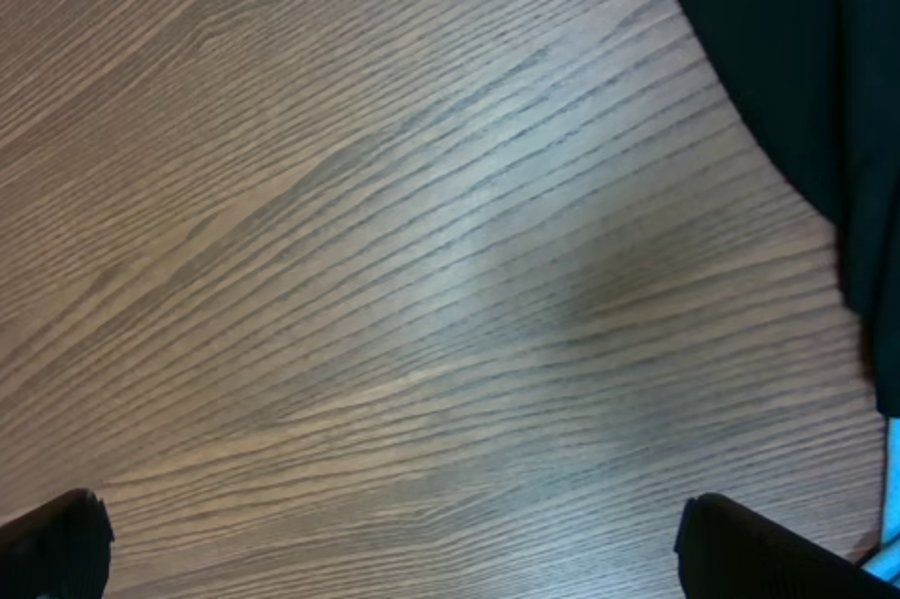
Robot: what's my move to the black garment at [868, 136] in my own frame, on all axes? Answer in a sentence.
Measured from the fingertips in the gripper frame, the black garment at [868, 136] lies 0.177 m to the right, 0.034 m up and 0.160 m forward.
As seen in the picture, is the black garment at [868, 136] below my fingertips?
No.
